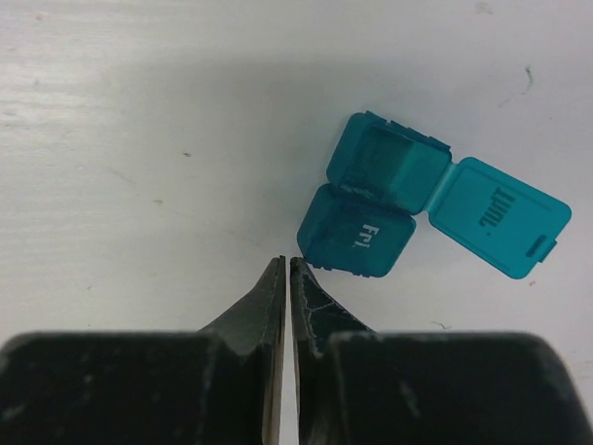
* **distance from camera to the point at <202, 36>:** 11.4 cm
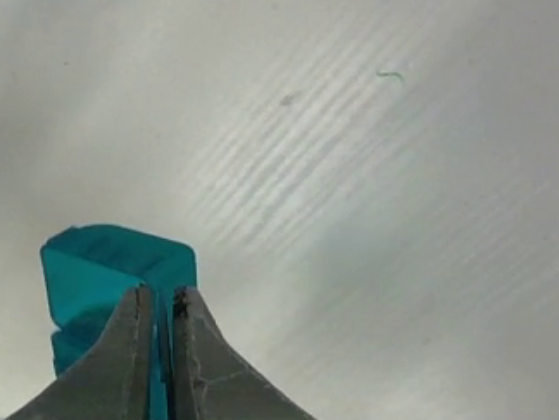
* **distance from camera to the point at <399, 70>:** 24.1 cm
